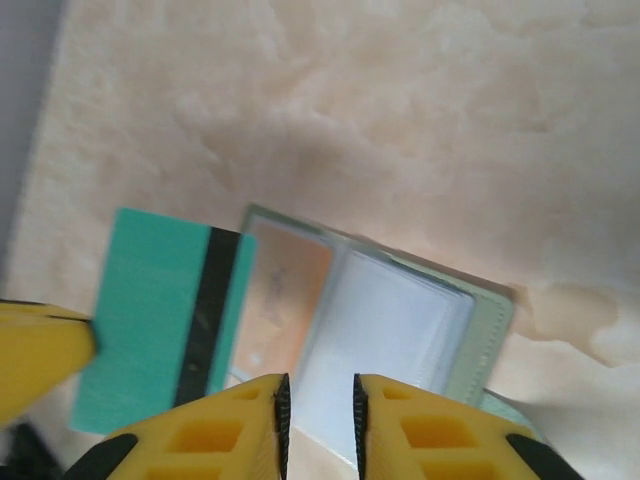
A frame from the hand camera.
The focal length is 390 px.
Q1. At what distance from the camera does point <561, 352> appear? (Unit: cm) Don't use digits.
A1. Fifteen centimetres.

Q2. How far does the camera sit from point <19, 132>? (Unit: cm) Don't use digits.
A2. Forty-nine centimetres.

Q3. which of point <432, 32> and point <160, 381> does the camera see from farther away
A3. Point <432, 32>.

